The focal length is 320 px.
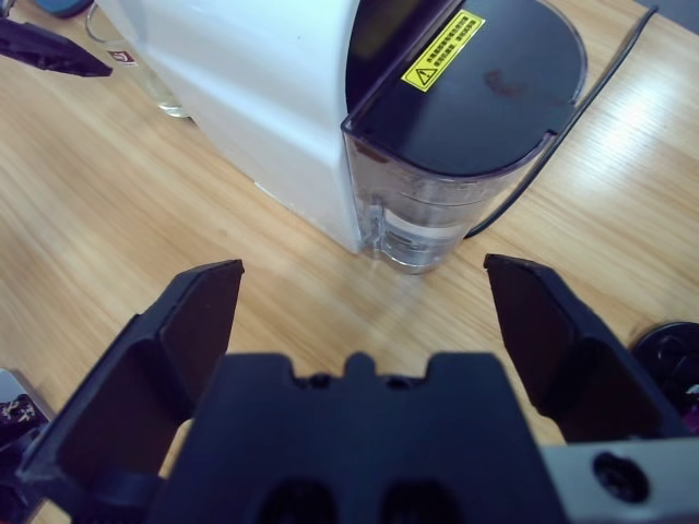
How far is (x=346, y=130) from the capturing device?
0.129 meters

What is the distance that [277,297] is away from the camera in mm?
287

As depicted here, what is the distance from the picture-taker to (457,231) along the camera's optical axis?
0.617 feet

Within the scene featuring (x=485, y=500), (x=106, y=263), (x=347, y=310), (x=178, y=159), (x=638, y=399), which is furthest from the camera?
(x=178, y=159)

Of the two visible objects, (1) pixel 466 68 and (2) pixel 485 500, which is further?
(1) pixel 466 68

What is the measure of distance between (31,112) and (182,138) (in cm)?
20.0

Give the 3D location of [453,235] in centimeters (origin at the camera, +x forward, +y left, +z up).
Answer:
(19.6, -5.7, 2.6)

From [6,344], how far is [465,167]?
1.373ft

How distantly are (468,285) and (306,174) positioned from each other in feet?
0.553

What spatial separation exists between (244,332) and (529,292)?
9.54 inches

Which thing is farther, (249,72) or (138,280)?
(138,280)

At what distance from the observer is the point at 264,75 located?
13.3 cm

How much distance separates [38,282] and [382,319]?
0.329 meters

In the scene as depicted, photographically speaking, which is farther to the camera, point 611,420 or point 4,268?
point 4,268

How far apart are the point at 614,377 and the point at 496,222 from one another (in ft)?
0.797

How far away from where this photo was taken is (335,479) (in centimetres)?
4.1

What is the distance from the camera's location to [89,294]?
297 millimetres

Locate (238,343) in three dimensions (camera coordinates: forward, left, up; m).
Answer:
(0.279, 0.103, -0.057)

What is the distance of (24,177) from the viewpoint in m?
0.333

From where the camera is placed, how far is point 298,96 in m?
0.130

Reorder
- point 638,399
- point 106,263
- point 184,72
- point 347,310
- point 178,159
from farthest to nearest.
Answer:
1. point 178,159
2. point 106,263
3. point 347,310
4. point 184,72
5. point 638,399

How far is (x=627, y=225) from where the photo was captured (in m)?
0.282

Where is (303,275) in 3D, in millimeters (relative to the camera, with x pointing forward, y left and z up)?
(290, 50, 2)
